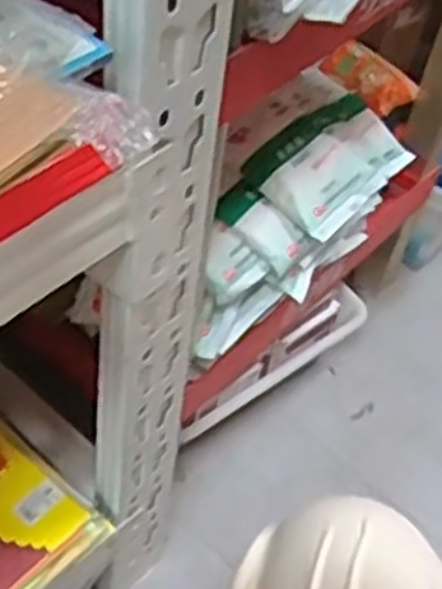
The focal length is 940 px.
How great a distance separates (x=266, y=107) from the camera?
98.7 cm

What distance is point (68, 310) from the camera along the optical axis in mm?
953

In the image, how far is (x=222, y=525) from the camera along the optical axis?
1.057 m

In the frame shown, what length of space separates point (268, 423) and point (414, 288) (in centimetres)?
31.9

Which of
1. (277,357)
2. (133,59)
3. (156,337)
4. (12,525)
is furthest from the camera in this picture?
(277,357)

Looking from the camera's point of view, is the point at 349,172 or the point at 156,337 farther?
the point at 349,172

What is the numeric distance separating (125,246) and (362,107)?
549mm

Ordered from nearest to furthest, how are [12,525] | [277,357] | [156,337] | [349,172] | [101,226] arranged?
1. [101,226]
2. [156,337]
3. [12,525]
4. [349,172]
5. [277,357]

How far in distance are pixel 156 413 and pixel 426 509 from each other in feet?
1.529

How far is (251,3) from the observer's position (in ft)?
2.021

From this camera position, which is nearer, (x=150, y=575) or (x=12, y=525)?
(x=12, y=525)

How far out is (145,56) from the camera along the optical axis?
497 mm

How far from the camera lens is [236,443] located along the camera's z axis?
3.782ft

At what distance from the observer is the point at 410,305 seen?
1316mm

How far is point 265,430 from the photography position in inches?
46.30

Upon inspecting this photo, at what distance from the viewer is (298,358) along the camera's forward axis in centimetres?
116.7

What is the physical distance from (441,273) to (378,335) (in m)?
0.173

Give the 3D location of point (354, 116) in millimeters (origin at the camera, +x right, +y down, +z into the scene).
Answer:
(150, -199, 1051)

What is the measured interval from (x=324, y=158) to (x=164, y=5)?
491 millimetres

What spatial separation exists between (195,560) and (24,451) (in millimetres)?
268

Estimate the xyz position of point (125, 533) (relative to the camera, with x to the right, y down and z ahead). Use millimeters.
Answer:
(-91, 229, 901)

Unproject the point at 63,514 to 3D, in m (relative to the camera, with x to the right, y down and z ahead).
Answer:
(-0.137, 0.191, 0.816)

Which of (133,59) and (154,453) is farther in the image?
(154,453)
